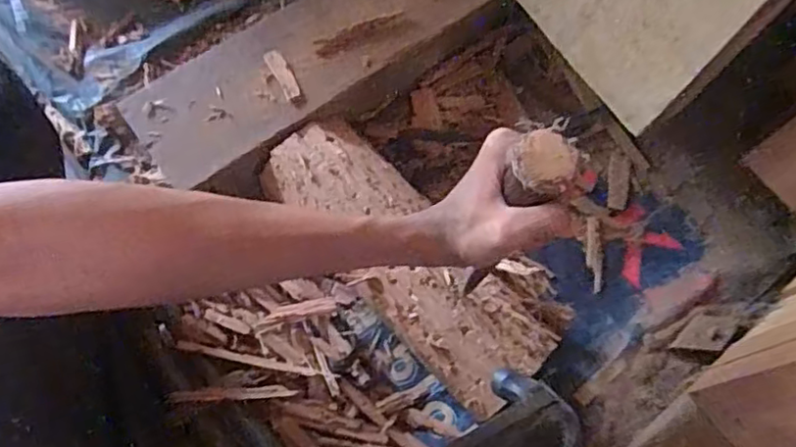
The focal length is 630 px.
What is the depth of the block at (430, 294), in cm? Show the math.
Endpoints: (294, 132), (535, 373)
Actual size ≈ 31.9 cm
Size in pixels = √((535 − 294)² + (373 − 132)²) = 341 px
Distance = focal length × actual size ÷ size in pixels = 630 × 31.9 ÷ 341 = 58.9 cm
